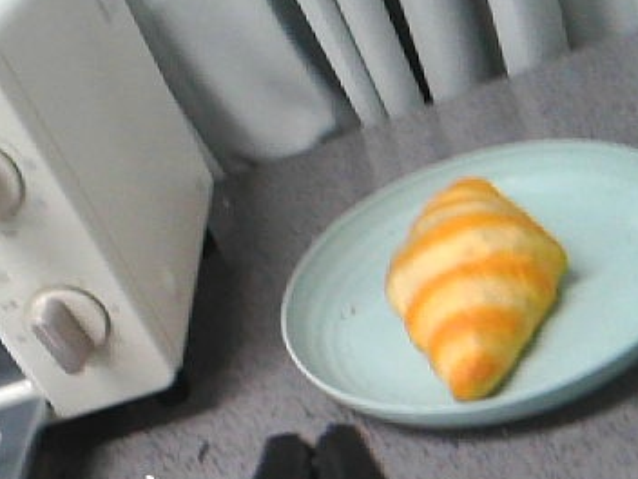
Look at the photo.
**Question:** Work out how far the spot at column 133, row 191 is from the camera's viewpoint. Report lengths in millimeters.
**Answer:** 437 mm

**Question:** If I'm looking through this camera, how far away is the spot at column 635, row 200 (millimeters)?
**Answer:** 431 mm

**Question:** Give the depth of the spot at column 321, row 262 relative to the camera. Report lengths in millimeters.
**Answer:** 474 mm

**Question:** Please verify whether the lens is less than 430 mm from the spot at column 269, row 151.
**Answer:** no

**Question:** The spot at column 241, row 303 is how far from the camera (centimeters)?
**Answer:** 51.4 cm

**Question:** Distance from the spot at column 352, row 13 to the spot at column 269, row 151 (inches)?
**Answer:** 5.0 in

